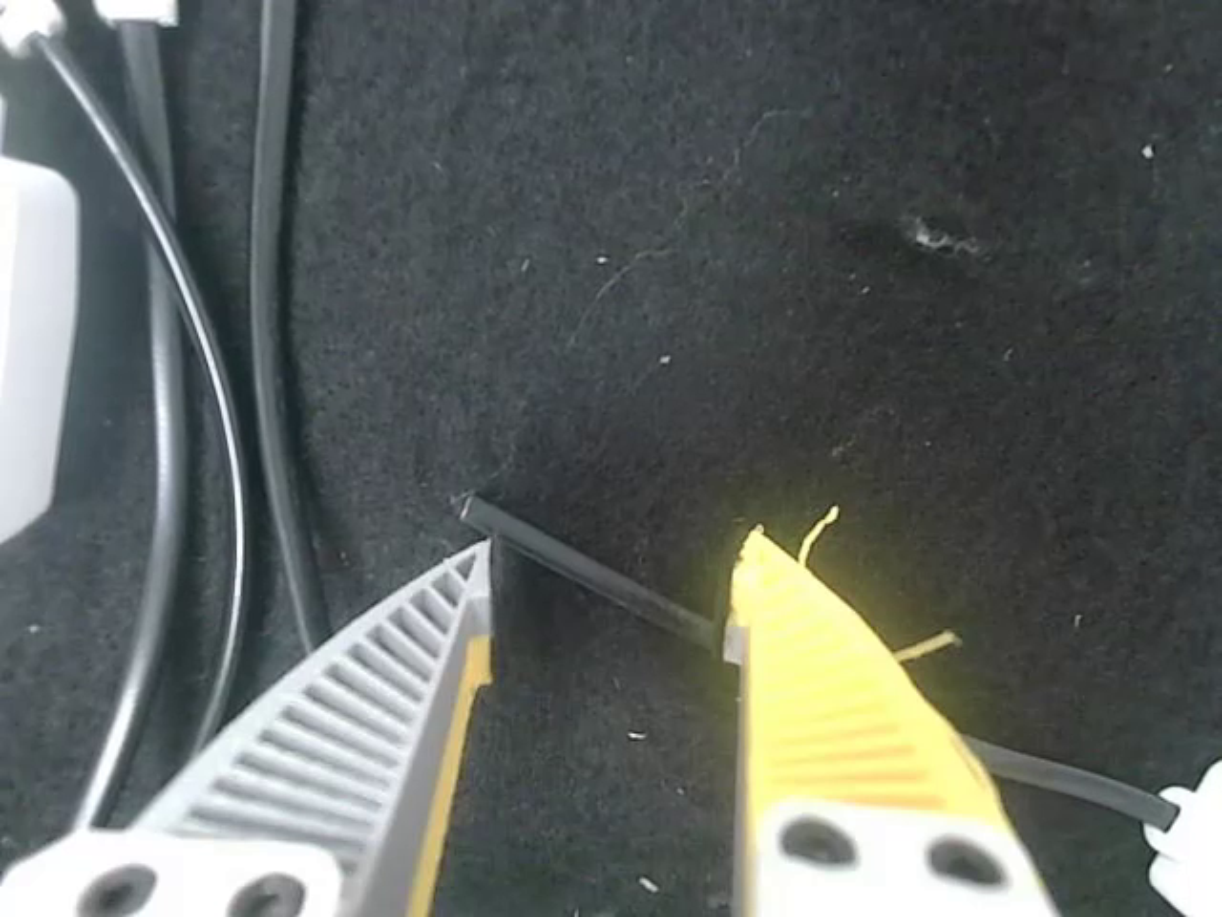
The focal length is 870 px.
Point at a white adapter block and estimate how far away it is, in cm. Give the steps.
Position in the image: (41, 220)
Edge pixels: (39, 167), (39, 514)
Size in pixels = 514 - 167 = 347 px
Physical size: about 4.7 cm
Distance from the camera = focal length * physical size / size in pixels = 870 * 4.7 / 347 = 11.8 cm
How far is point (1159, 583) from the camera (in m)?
0.15
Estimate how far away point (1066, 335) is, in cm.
14.0
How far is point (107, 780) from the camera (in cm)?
13.1
